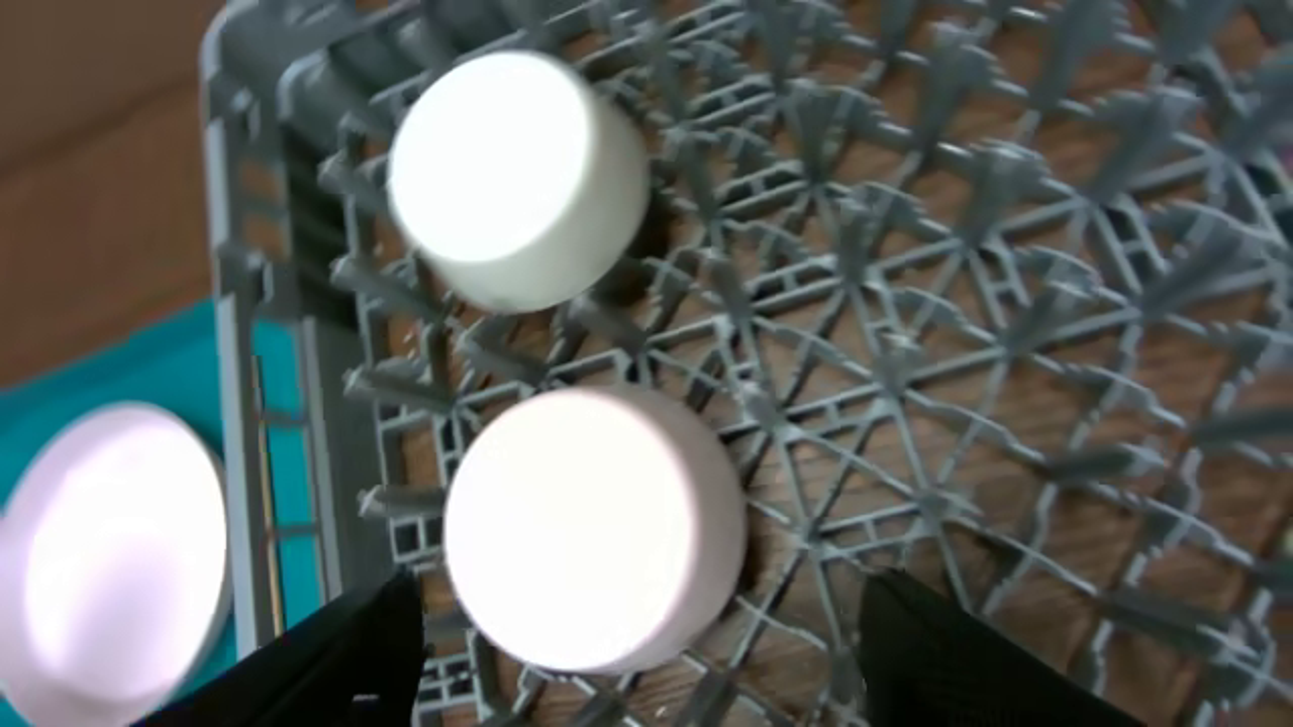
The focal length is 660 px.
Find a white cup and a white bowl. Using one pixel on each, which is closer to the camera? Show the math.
White cup: at (518, 180), depth ≈ 26.5 cm
White bowl: at (114, 536), depth ≈ 40.2 cm
Depths: 26.5 < 40.2
Answer: white cup
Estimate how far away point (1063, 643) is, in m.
0.247
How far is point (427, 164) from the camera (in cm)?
28.0
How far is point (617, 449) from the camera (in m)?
0.227
